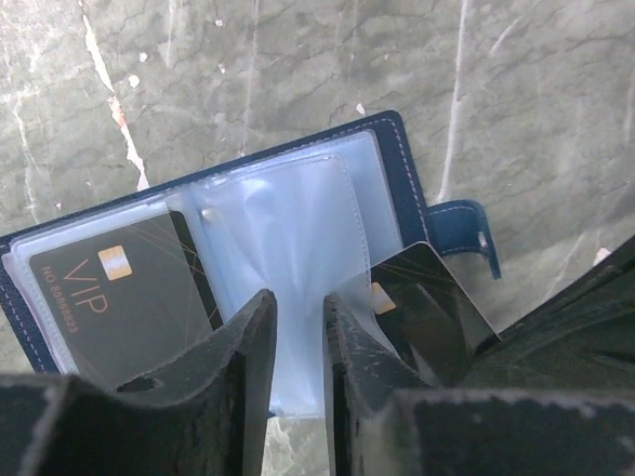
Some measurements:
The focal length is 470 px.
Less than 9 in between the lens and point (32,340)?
Yes
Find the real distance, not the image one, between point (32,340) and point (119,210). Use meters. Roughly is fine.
0.06 m
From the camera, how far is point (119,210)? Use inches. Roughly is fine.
6 in
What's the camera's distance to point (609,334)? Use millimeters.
114 mm
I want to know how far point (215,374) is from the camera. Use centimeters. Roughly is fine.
8 cm
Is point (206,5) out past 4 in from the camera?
Yes
